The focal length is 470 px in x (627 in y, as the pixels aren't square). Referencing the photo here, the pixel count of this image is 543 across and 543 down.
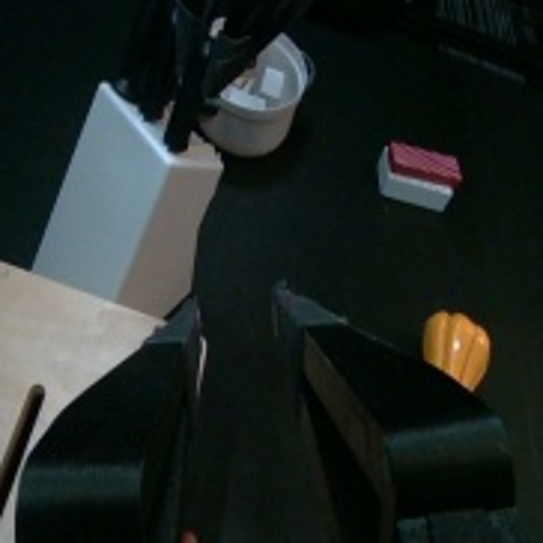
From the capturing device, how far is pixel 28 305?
22.9cm

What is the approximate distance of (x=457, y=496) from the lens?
2.96 inches

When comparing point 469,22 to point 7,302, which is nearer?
point 7,302

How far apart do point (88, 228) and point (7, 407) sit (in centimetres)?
11.0

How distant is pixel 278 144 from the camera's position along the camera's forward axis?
0.478 metres

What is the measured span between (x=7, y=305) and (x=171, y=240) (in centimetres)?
11.0

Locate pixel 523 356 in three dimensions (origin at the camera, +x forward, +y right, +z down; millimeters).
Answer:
(444, 227, 57)

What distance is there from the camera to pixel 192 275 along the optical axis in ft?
1.293

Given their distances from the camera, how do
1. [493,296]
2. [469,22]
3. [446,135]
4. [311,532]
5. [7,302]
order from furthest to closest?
1. [469,22]
2. [446,135]
3. [493,296]
4. [311,532]
5. [7,302]

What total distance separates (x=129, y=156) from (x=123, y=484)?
8.93 inches

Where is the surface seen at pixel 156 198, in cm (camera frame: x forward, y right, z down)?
(27.0, -6.8, -3.2)

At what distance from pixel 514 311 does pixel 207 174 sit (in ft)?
1.070

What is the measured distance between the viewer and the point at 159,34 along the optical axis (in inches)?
10.68

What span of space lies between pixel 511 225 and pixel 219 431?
36.7cm

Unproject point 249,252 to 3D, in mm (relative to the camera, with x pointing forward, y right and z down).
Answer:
(419, -21, -13)

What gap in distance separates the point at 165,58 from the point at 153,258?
0.094 metres

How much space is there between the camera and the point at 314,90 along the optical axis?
0.543m

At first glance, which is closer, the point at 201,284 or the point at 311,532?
the point at 311,532

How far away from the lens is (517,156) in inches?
22.79

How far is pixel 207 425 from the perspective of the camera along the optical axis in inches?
13.46

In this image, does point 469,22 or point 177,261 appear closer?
point 177,261

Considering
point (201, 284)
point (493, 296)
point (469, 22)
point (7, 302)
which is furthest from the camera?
point (469, 22)

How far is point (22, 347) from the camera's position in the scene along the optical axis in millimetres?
220
